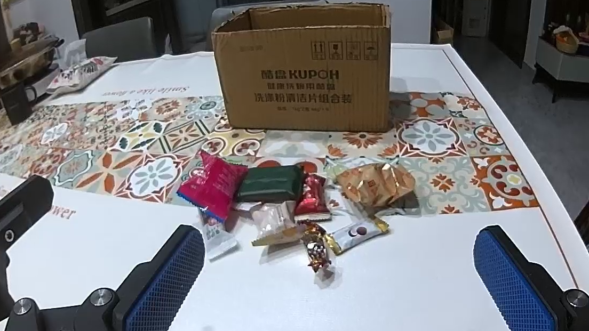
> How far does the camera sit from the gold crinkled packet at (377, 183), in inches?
Looks like 12.3 in.
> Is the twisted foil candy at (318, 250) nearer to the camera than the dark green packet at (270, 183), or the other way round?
The twisted foil candy, I think.
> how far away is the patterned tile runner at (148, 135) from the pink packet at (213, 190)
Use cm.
About 26.2 cm, straight-line.
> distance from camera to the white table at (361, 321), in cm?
Depth: 22.5 cm.
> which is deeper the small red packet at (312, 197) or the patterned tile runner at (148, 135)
Looks like the patterned tile runner.
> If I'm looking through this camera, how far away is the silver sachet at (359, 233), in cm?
29.0 cm from the camera.
